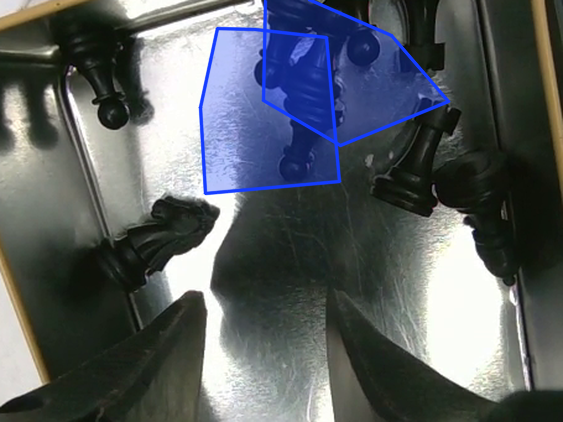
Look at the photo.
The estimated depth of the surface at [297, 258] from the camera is 157 millimeters.
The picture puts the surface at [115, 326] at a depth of 156 millimeters.
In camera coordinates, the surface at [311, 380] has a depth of 166 millimeters.
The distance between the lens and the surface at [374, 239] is 153 millimeters.
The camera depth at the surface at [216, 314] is 165 millimeters.
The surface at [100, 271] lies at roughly 154 millimeters from the camera.
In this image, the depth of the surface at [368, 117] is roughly 145 millimeters.
